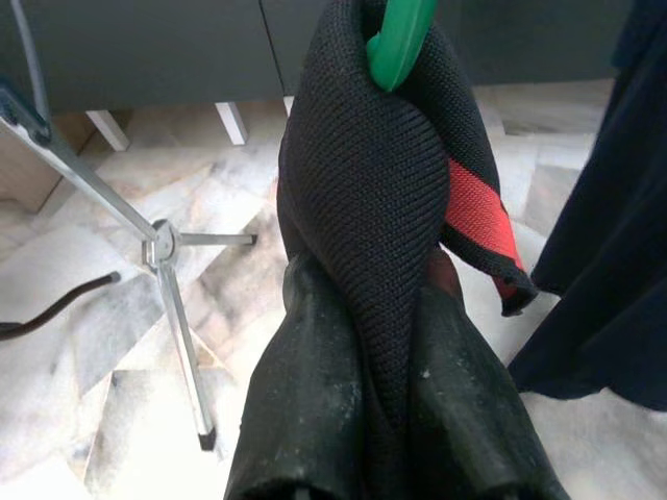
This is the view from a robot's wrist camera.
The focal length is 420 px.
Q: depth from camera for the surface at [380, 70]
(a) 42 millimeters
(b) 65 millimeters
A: b
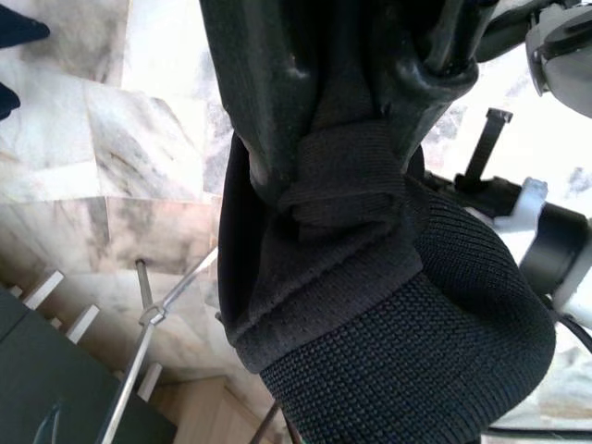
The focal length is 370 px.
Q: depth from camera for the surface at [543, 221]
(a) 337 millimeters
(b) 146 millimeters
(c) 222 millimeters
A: c
